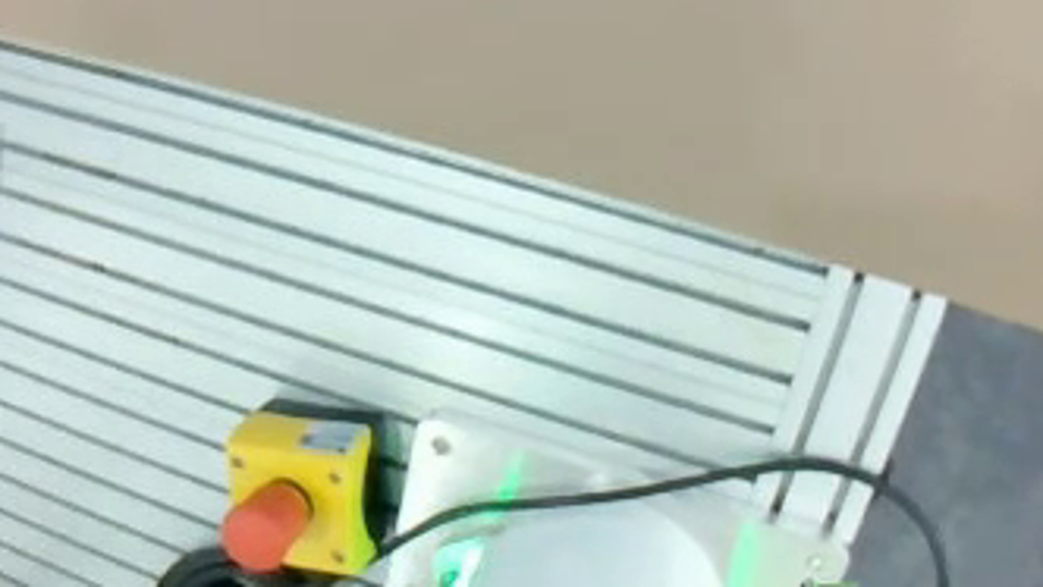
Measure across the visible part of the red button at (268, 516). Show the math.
True size ~ 5.0 cm
Edges: (240, 562), (290, 483)
Size in pixels = sqrt((290 - 240)**2 + (562 - 483)**2) = 93 px
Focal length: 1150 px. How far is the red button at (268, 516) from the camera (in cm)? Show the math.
Depth = focal length * true size / size in pixels = 1150 * 5.0 / 93 = 61.8 cm
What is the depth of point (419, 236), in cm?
59.1
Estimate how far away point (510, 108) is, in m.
0.412
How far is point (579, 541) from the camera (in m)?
0.573
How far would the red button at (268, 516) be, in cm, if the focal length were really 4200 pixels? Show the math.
Depth = focal length * true size / size in pixels = 4200 * 5.0 / 93 = 225.8 cm
